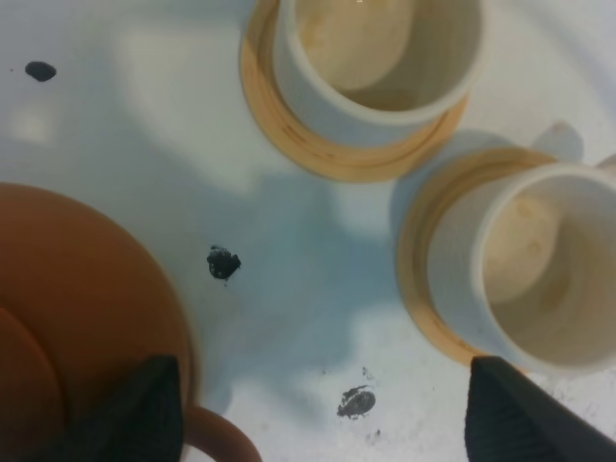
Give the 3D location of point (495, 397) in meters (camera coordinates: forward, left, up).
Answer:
(0.102, -0.033, -0.029)

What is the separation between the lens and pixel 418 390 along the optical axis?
18.7 cm

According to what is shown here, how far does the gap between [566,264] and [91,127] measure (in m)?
0.15

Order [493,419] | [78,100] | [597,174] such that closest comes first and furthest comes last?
[493,419] < [597,174] < [78,100]

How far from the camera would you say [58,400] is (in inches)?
4.36

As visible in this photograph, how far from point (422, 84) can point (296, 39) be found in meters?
0.05

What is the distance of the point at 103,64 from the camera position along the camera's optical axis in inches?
6.95

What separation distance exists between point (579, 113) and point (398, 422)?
0.12 m

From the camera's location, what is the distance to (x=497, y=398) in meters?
0.10

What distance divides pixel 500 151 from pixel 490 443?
111 mm

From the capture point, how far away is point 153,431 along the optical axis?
3.99 inches

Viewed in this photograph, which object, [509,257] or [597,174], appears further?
[509,257]

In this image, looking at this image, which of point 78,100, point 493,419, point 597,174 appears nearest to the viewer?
point 493,419

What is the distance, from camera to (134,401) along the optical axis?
0.313 feet

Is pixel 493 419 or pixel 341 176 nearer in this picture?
pixel 493 419

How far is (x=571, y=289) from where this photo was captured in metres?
0.19

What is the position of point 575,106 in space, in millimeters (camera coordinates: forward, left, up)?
(195, -89, 40)

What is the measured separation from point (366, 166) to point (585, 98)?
0.08m

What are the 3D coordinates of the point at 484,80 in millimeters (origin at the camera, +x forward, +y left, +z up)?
(192, -58, 48)

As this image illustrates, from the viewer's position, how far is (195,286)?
7.03 inches

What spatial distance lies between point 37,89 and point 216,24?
0.185 feet

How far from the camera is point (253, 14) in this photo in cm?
18.1

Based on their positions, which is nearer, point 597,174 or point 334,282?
point 597,174
